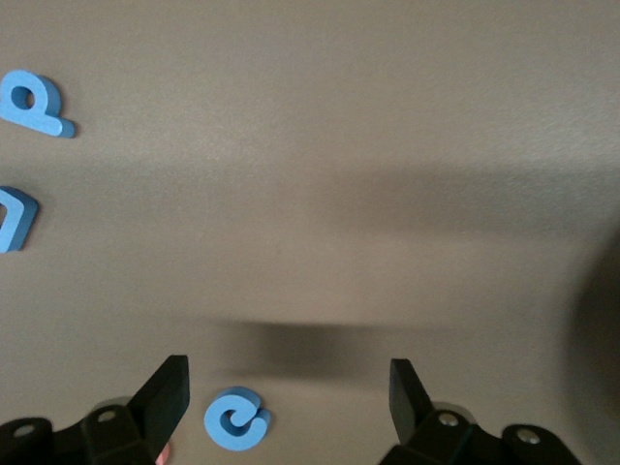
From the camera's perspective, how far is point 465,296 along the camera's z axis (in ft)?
0.583

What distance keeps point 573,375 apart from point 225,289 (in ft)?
0.572

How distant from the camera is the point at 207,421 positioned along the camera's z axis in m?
0.194

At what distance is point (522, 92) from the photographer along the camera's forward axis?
0.524ft

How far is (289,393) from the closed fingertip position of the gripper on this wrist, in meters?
0.037

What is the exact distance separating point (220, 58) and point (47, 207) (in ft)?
0.383

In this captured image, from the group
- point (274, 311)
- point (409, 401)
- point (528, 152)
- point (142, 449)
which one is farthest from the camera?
point (274, 311)

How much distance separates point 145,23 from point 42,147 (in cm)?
8.1

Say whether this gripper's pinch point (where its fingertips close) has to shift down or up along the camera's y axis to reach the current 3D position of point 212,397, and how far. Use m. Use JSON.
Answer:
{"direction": "down", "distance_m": 0.024}

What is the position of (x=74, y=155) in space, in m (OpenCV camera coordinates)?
(-0.118, -0.040, 0.185)

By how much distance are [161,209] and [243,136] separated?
0.181 ft

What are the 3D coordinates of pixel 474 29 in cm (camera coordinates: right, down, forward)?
(6.8, -8.8, 15.7)

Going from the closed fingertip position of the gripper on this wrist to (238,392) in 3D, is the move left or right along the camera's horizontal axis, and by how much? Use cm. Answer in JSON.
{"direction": "left", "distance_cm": 2.8}

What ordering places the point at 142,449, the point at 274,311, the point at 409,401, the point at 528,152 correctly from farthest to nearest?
1. the point at 274,311
2. the point at 528,152
3. the point at 409,401
4. the point at 142,449

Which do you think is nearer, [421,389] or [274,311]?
[421,389]

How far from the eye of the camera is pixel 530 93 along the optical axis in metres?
0.159

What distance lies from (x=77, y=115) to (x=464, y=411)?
241 mm

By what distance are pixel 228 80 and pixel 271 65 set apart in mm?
21

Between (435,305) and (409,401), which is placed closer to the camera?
(409,401)

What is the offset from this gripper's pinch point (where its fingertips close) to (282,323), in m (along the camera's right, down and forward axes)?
(-0.005, -0.019, 0.025)

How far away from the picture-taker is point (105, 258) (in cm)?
19.2

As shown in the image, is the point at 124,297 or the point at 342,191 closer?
the point at 342,191

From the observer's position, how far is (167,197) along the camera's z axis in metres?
0.183

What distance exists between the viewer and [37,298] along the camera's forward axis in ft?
0.658

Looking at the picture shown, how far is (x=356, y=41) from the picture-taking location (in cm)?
16.3

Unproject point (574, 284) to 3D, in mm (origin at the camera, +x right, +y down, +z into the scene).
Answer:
(121, 22, 172)

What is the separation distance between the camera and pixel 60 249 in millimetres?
194
